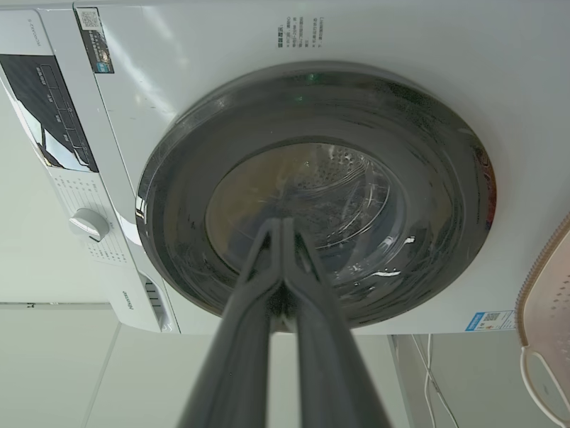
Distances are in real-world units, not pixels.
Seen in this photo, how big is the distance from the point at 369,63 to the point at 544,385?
0.507 meters

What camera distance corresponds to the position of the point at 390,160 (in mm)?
438

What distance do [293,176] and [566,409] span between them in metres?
0.490

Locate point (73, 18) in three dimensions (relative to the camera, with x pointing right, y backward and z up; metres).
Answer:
(-0.215, -0.343, 0.198)

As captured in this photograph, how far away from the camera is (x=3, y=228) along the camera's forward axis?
1.171 m

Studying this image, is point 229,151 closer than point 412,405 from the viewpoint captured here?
Yes

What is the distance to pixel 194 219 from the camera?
1.624 ft

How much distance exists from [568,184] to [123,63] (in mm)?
597

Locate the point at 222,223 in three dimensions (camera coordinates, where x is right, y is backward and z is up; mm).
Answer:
(-97, -532, -13)

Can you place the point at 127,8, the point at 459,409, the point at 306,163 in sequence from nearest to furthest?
the point at 127,8, the point at 306,163, the point at 459,409

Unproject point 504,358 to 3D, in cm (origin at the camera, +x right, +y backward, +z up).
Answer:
(52.6, -84.4, -34.7)

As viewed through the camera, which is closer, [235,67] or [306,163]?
[235,67]

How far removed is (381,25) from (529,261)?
481 millimetres

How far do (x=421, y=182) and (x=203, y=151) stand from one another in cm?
27.6

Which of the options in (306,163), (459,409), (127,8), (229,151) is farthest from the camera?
(459,409)

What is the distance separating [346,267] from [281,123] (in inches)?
13.03

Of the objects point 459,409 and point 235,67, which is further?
point 459,409

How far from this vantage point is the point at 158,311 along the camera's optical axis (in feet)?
2.156

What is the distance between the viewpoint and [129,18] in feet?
1.121

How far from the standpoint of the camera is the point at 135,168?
46.2cm

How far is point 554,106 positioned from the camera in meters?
0.416

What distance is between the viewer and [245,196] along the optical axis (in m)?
0.514

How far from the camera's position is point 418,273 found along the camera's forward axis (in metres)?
0.562
